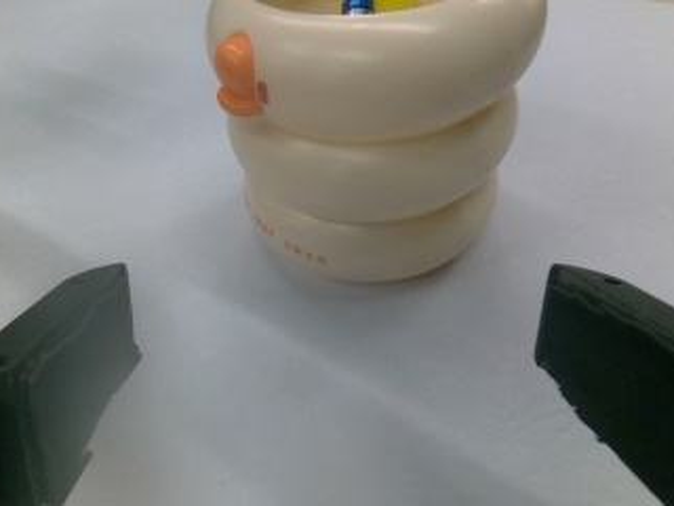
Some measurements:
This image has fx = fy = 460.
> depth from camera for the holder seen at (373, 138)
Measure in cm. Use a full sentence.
The estimated depth of the holder seen at (373, 138) from the camera is 12.6 cm.
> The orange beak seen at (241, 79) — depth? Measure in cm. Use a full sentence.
Measured from the camera, the orange beak seen at (241, 79) is 12.3 cm away.
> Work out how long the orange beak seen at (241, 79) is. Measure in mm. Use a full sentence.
At its longest, the orange beak seen at (241, 79) measures roughly 20 mm.
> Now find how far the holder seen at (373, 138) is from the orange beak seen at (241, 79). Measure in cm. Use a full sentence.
Measured in 3D, the distance from the orange beak seen at (241, 79) to the holder seen at (373, 138) is 3.9 cm.
